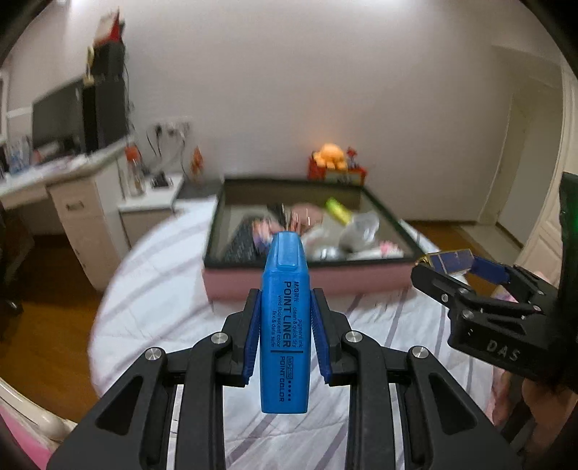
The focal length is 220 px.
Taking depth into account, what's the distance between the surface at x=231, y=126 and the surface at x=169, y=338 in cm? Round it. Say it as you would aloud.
one hundred twenty-three centimetres
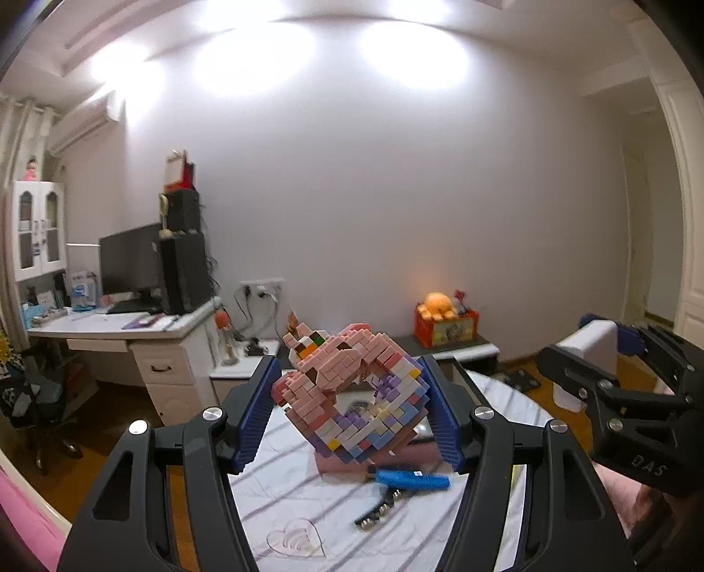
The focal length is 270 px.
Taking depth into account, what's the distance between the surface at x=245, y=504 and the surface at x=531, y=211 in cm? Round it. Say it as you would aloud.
two hundred seven centimetres
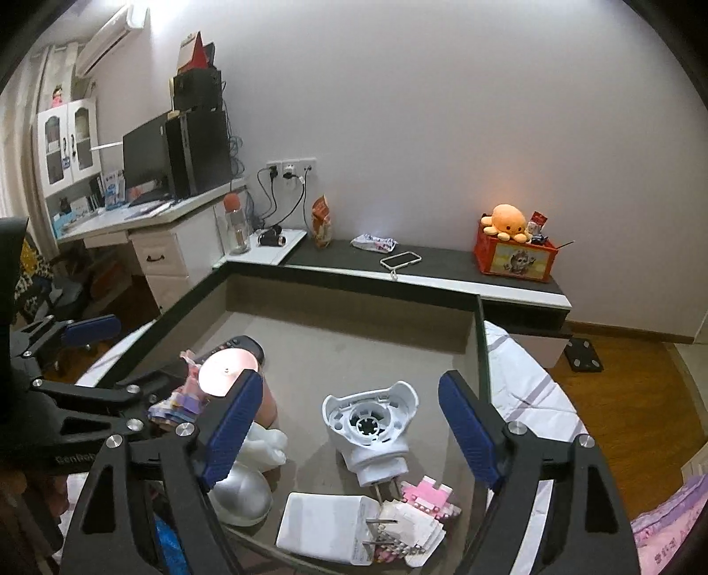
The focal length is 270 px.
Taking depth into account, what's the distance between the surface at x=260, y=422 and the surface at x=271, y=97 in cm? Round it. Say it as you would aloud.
one hundred twenty-eight centimetres
